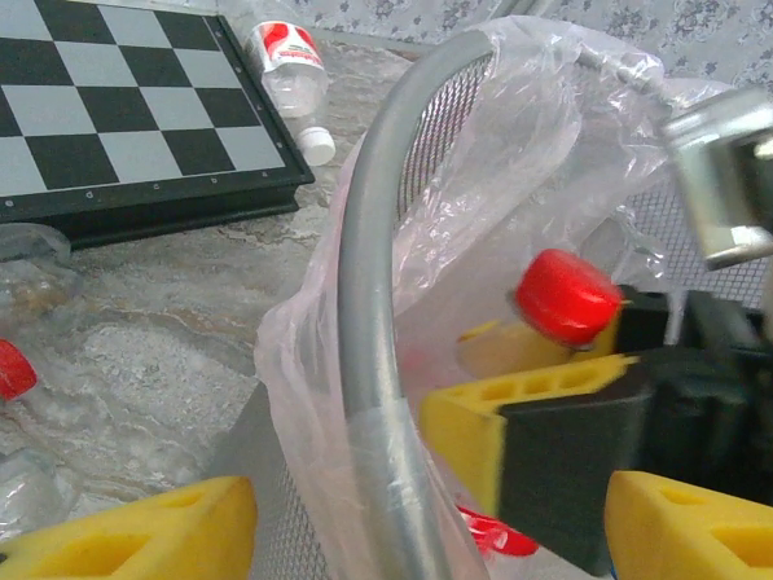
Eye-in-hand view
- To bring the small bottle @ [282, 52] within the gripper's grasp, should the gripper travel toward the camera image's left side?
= yes
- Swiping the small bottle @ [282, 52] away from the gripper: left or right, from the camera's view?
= left
